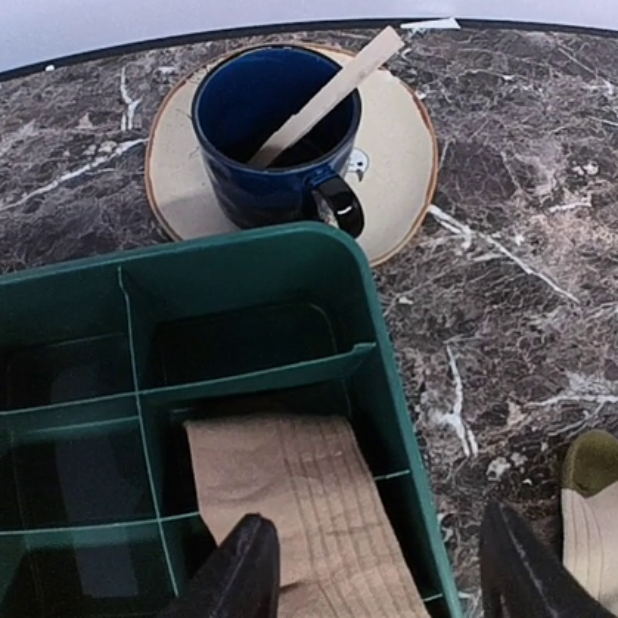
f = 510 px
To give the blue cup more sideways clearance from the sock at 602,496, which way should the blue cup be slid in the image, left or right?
left

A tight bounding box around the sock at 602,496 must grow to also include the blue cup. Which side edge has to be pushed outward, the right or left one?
left

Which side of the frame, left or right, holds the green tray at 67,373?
left

